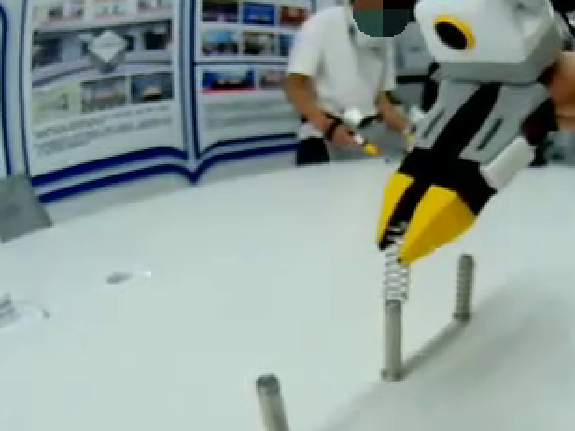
**Question:** Tell me how far into the scene the spot at pixel (x=86, y=124) sits, measured from the camera. [inches]
**Answer:** Approximately 75.1 inches

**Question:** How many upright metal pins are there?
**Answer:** Three pins

**Question:** Please report the distance between the lens and the spot at pixel (x=189, y=118). [inches]
**Answer:** Approximately 89.8 inches

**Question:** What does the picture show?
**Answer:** A gripper with yellow and black tips holds a spring over a metal pin on a white table, with a person in a white shirt and display boards behind.

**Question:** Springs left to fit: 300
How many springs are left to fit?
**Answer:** There are 300 springs left to fit.

**Question:** what depth is the spot at pixel (x=462, y=351) at
[inches]
**Answer:** Approximately 10.4 inches

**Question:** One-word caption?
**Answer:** Assembly

**Question:** Estimate the distance between the camera and the bare pin at (x=275, y=422). [inches]
**Answer:** Approximately 6.8 inches

